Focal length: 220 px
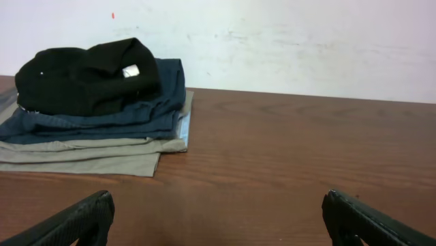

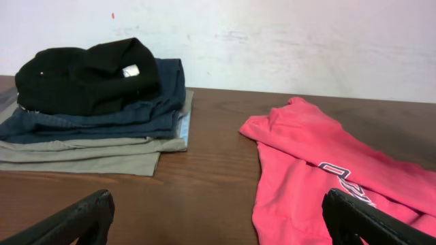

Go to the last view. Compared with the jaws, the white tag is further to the left in the image.
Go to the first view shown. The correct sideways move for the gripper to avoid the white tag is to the right.
